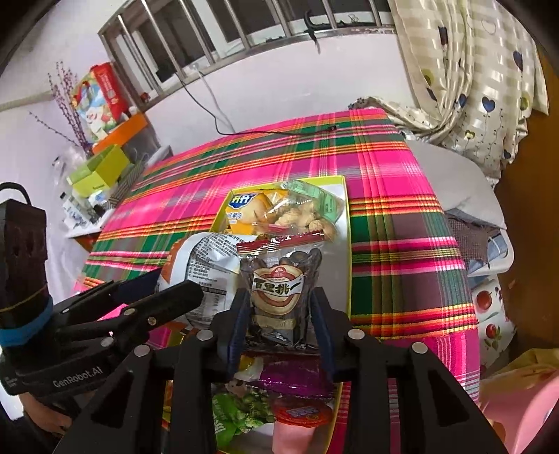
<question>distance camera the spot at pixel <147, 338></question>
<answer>Maybe 0.091 meters.</answer>
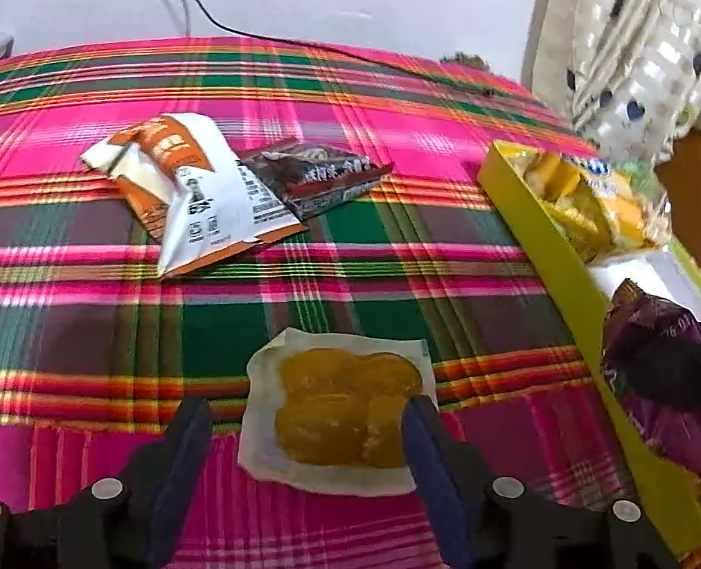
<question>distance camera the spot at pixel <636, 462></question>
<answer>Maybe 0.159 meters.</answer>
